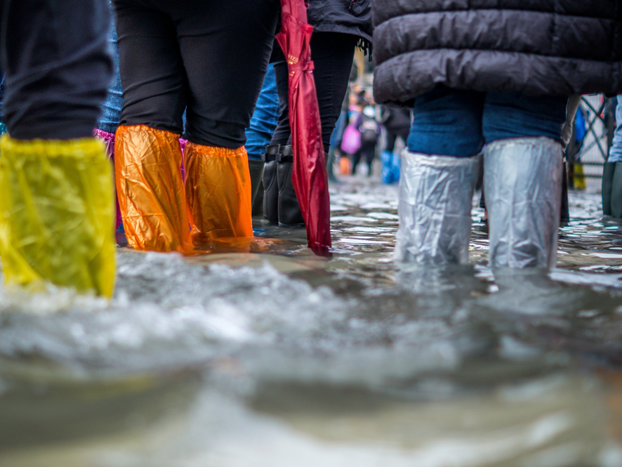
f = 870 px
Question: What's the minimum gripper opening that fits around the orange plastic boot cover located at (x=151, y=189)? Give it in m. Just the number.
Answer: 0.17

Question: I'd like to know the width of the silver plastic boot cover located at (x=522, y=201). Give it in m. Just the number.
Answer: 0.16

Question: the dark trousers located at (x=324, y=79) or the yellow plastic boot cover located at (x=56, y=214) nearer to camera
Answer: yellow plastic boot cover

